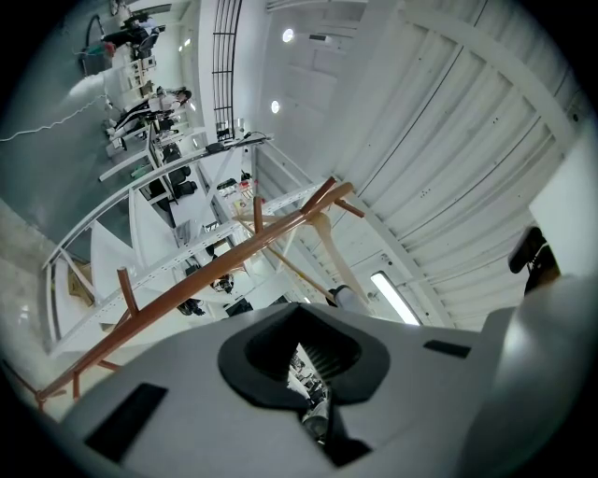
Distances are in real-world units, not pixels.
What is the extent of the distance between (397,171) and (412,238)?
0.726 metres

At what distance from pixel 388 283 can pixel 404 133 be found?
4.959ft

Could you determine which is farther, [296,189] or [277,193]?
[277,193]

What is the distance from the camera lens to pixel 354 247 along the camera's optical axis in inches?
83.08

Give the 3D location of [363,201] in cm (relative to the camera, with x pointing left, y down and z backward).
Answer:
(-76.6, -43.5, -157.3)

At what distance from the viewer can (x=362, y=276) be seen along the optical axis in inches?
90.79

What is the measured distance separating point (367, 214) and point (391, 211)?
0.879ft

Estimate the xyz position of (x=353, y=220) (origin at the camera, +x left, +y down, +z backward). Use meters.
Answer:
(-0.748, -0.229, -1.845)

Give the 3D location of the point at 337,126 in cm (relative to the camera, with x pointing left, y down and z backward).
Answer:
(-42.3, -120.8, -127.1)

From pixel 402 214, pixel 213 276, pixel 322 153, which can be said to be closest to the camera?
pixel 213 276

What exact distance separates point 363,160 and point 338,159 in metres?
0.316

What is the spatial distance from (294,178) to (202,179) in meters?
0.617

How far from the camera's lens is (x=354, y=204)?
152.0cm

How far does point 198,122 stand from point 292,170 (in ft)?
20.349

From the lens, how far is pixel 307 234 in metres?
2.990

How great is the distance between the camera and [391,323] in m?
0.072

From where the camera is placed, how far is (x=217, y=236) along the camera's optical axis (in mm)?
476

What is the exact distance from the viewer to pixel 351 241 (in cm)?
208.9

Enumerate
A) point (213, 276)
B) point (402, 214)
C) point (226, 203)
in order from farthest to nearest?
point (402, 214), point (226, 203), point (213, 276)

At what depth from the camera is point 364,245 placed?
190.6 cm

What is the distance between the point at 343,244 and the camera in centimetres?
228.3

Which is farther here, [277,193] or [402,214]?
[402,214]

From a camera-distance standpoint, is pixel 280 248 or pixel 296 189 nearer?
pixel 296 189
